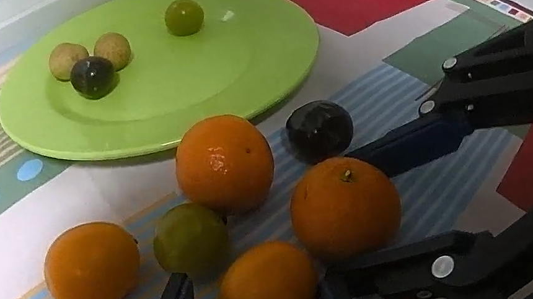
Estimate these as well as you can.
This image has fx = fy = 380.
(1) Which of the dark fruit @ <320, 128> or the green fruit @ <192, 234> leaves more empty space between itself and the bottom of the image?
Solution: the dark fruit
(2) If the green fruit @ <192, 234> is towed to the left on screen, is it being pulled toward the dark fruit @ <320, 128>?
Solution: no
(3) When handing tools across in bottom-to-top image order, which of the dark fruit @ <320, 128> or the orange @ <344, 203> passes over last?
Solution: the dark fruit
(4) From the camera's viewpoint, would 'go right of the dark fruit @ <320, 128>' be a good hint for finding the green fruit @ <192, 234>?
Solution: no
